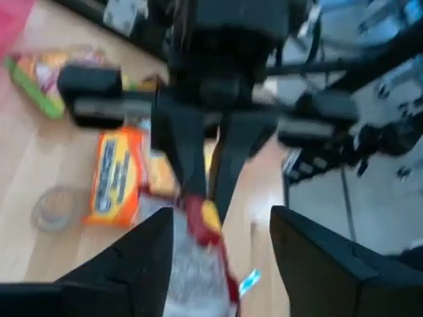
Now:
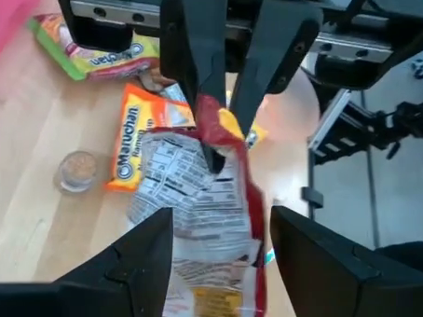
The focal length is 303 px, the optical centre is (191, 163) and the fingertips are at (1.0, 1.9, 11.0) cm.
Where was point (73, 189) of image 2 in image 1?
[50, 227]
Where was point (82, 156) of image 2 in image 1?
[60, 192]
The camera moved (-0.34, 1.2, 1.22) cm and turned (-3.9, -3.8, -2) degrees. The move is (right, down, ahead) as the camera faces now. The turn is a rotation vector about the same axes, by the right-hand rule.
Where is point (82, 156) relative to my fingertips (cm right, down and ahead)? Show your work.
Same point in image 1: (60, 192)
Lens distortion: small
With the camera's turn undone = (60, 192) rotated by (3.9, 3.8, 2) degrees = (83, 167)
Disparity in y = 167 − 156 = 11 px
Pixels from centre = 167 − 163 = 4 px
Depth = (focal length × move down − pixels from centre × move ahead) / disparity = (303 × 1.2 − 4 × 1.22) / 11 = (363.6 − 4.88) / 11 = 358.72 / 11 = 32.6 cm
Right of the camera = (x − centre x) × depth / focal length = (82 − 191) × 32.6 / 303 = -11.7 cm
Down from the camera = (y − centre y) × depth / focal length = (156 − 163) × 32.6 / 303 = -0.8 cm
From the fingertips = (right, down, depth) − fingertips = (-11.7, -0.8, 32.6) − (1.0, 1.9, 11.0) = (-12.7, -2.7, 21.6) cm
Is that point where the fingertips would close? no
